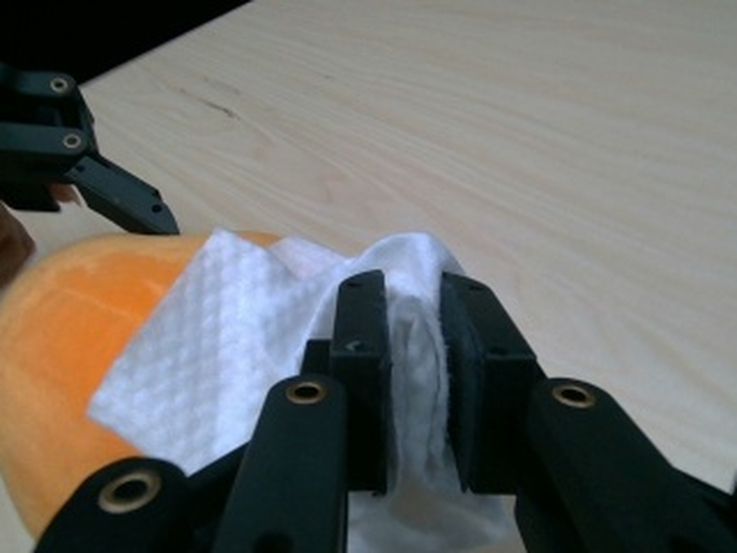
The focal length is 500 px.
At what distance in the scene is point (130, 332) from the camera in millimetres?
104

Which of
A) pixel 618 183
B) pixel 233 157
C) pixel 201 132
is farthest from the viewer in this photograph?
pixel 201 132

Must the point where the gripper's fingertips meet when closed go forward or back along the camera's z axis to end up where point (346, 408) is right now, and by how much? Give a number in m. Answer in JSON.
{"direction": "back", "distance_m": 0.049}

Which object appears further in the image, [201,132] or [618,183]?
[201,132]

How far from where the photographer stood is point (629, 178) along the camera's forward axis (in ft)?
0.902

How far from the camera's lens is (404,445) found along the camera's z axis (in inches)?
3.33

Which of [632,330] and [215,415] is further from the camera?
[632,330]

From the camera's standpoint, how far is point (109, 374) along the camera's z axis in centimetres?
9.7

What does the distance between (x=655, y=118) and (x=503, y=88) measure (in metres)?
0.101

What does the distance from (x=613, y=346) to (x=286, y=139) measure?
0.833ft

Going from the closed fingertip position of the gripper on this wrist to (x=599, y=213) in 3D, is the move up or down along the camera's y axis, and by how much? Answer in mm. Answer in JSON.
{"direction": "up", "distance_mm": 39}

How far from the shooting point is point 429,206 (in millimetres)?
285

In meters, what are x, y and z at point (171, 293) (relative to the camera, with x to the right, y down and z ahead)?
(-0.043, 0.004, 0.109)

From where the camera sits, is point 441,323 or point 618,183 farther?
point 618,183

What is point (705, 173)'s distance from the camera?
0.267m

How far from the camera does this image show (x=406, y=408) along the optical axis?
0.086 m

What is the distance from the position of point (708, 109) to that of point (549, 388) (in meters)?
0.319

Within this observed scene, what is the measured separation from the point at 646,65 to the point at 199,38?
42.1cm

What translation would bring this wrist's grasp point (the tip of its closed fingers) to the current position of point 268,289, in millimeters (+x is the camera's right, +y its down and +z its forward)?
(-30, -4, 0)

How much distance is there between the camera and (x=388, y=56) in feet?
1.374

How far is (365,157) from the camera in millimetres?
327

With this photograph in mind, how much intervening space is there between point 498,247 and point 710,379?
10.6cm

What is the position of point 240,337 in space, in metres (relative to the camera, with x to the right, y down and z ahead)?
(-0.027, 0.013, 0.105)

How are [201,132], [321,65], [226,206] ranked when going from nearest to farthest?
[226,206]
[201,132]
[321,65]

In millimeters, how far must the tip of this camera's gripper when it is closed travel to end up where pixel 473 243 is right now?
157

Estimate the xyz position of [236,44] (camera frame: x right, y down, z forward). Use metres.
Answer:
(-0.131, -0.229, 0.490)

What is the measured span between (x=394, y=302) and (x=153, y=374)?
5.0 cm
